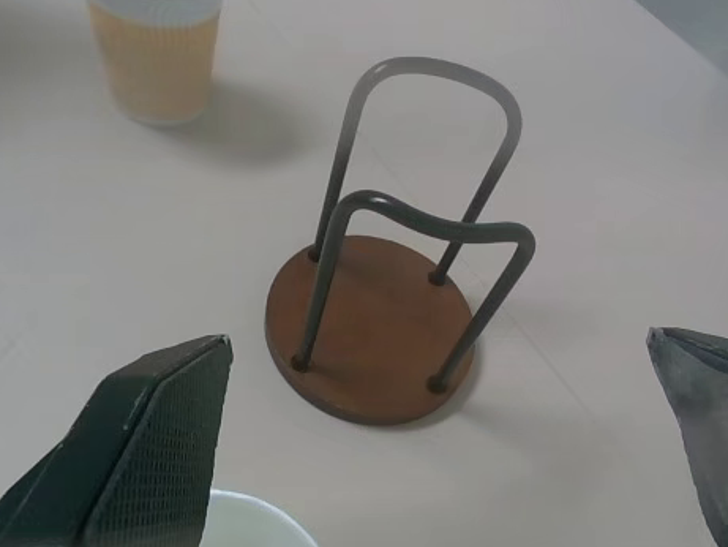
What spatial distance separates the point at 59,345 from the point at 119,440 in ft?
0.744

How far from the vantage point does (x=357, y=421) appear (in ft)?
0.906

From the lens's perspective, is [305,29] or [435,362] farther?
[305,29]

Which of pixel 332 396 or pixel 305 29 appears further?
pixel 305 29

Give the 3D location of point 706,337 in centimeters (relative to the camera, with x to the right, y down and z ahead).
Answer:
(5.1, 0.9, 9.0)

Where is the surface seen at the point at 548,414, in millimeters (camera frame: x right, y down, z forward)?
(91, 70, 302)

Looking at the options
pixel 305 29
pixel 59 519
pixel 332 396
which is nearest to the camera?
pixel 59 519

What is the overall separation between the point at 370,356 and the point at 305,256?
2.56 inches

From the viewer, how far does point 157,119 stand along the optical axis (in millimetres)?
360

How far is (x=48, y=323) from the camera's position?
0.894 feet

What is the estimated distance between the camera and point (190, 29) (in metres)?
0.321

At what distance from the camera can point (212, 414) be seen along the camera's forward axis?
0.091 metres

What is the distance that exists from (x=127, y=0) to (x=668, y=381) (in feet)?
0.985

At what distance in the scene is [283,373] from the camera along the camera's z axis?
0.924 ft

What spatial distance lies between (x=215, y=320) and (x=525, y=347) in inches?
6.22

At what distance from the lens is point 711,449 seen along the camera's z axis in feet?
0.267

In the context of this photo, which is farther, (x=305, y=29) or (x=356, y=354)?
(x=305, y=29)

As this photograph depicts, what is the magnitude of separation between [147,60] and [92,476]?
308mm

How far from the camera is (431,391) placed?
0.951ft

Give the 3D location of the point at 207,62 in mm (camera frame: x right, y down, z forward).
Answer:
(-86, -116, 350)

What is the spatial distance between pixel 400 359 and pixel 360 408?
0.113ft

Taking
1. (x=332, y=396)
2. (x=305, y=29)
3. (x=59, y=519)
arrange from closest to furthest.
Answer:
(x=59, y=519) → (x=332, y=396) → (x=305, y=29)

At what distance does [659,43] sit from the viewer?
630mm
